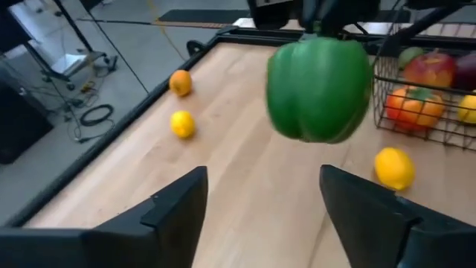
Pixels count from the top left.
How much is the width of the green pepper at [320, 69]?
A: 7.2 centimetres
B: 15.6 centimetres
A
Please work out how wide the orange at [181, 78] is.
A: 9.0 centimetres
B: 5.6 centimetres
B
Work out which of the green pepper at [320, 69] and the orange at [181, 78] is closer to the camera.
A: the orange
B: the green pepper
B
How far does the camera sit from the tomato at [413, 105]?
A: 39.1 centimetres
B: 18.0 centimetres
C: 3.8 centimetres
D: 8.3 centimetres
A
